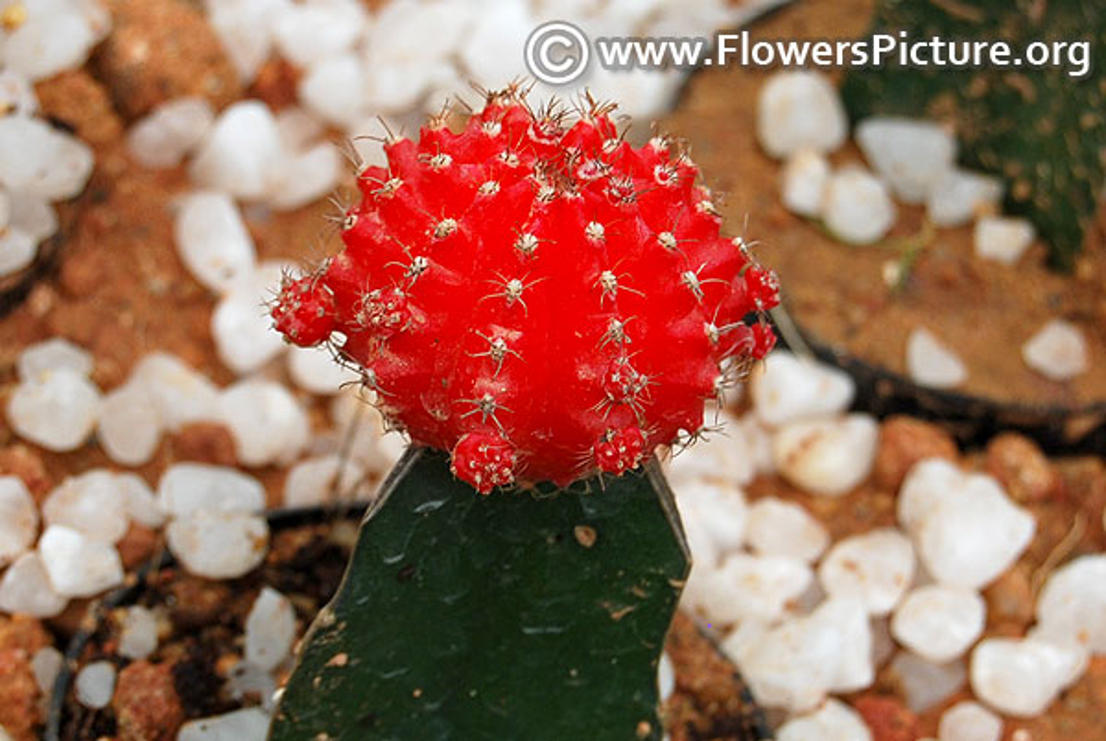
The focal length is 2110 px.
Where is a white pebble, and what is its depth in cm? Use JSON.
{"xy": [961, 524], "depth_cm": 22.0}
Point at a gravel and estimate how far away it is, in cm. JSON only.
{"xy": [800, 115], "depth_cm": 25.5}
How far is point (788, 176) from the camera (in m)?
0.252
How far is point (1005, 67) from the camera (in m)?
0.248
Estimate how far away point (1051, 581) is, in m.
0.221
